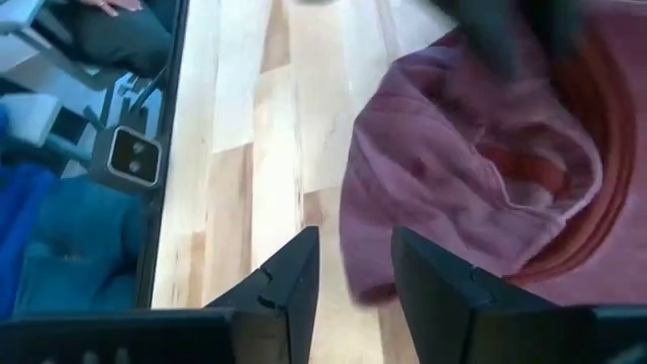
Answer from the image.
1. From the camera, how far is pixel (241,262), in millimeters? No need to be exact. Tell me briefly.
240 mm, roughly.
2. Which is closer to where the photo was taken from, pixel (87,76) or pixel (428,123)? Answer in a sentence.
Pixel (428,123) is closer.
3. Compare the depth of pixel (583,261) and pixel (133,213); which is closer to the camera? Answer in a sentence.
That would be pixel (583,261).
